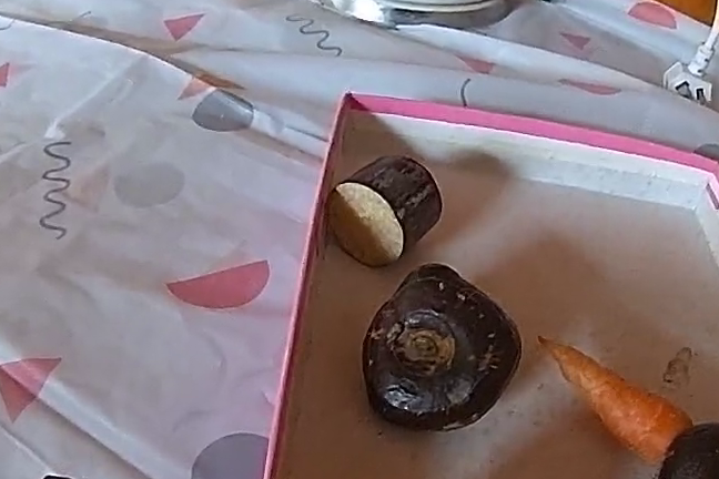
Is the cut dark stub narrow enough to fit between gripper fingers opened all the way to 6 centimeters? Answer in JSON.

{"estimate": true}

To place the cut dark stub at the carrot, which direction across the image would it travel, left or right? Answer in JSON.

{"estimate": "right"}

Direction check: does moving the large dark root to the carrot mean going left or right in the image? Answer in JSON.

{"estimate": "right"}

